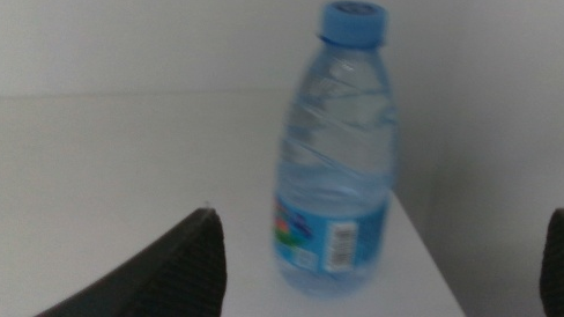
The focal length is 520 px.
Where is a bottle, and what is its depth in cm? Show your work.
Location: (336, 172)
Opposite edges: (318, 295), (362, 3)
Span in pixels = √((362 − 318)² + (295 − 3)²) = 295 px
Physical span ≈ 16.0 cm
Distance = focal length × physical span / span in pixels = 520 × 16.0 / 295 = 28.2 cm
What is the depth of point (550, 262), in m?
0.11
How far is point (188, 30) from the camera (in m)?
0.49
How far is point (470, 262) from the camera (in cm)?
57.9
